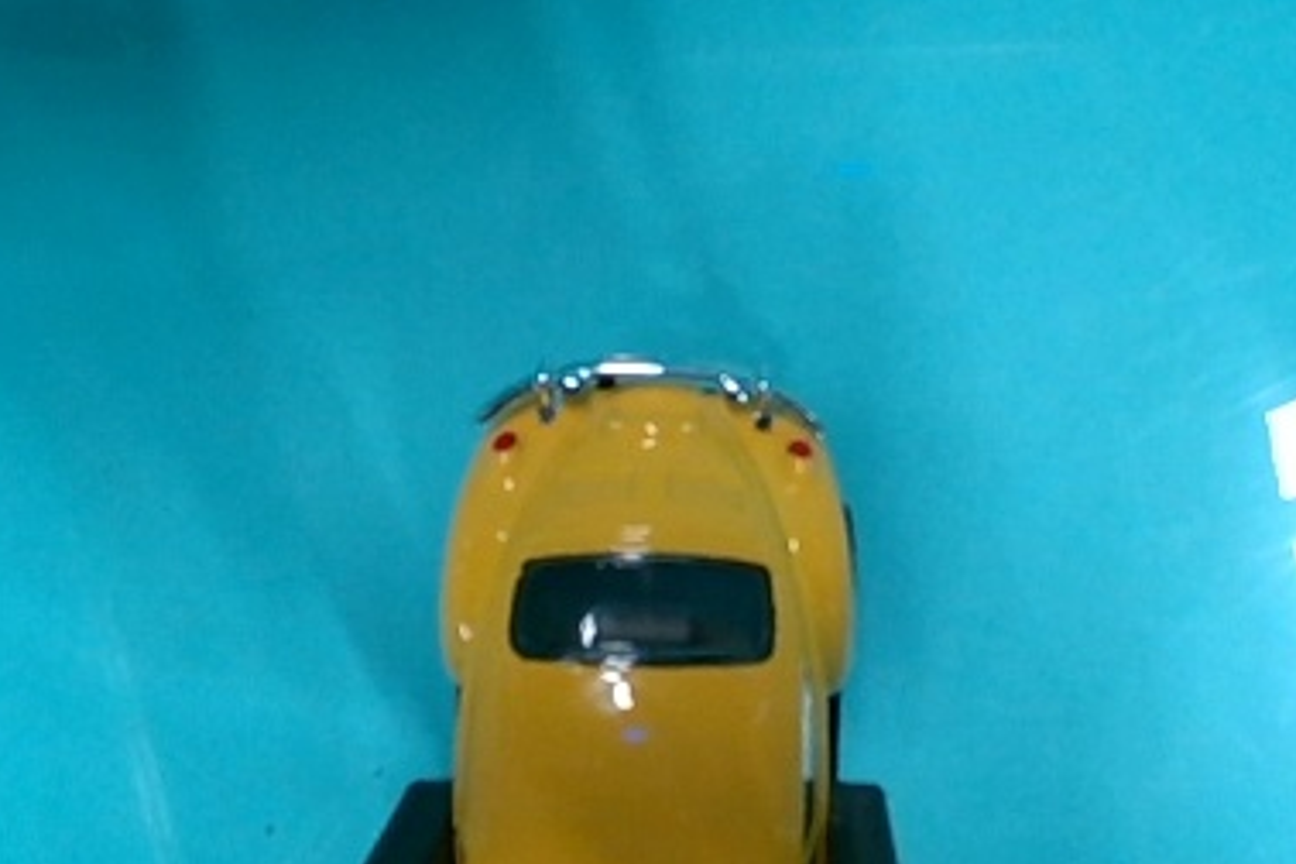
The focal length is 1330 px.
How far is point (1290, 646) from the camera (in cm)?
17.3
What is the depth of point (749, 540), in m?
0.14
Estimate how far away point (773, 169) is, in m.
0.17
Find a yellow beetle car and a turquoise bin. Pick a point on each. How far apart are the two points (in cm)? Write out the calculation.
Yellow beetle car: at (649, 543), depth ≈ 14.0 cm
Turquoise bin: at (1191, 29), depth ≈ 15.9 cm
Offset across the image ≈ 8.7 cm
Depth offset = 15.9 - 14.0 = 1.9 cm
Straight-line distance = √(offset across the image² + depth offset²) = √(8.7² + 1.9²) = 8.9 cm
